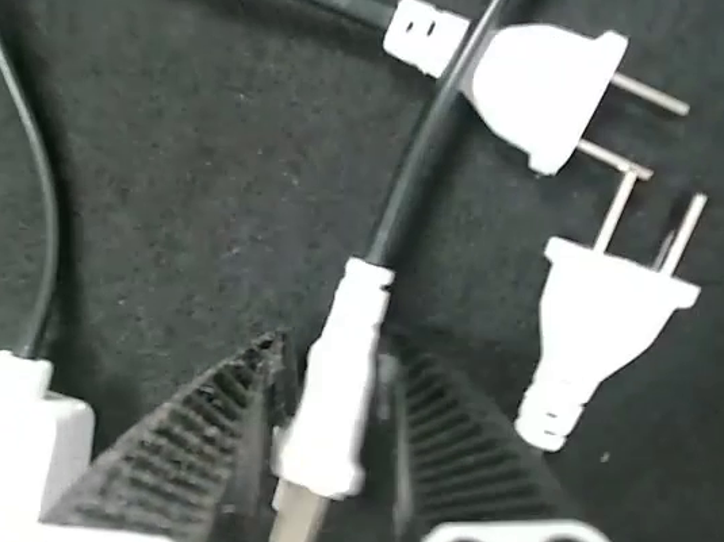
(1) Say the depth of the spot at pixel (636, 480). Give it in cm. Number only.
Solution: 12.1
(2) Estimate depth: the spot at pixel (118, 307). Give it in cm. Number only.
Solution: 12.8
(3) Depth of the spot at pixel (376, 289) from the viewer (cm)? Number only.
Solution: 11.4
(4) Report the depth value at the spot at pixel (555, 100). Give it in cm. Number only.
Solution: 10.8
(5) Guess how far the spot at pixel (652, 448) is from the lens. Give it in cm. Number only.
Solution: 12.0
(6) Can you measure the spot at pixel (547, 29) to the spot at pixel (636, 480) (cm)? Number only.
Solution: 8.6
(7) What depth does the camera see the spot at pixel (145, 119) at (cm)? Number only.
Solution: 12.4
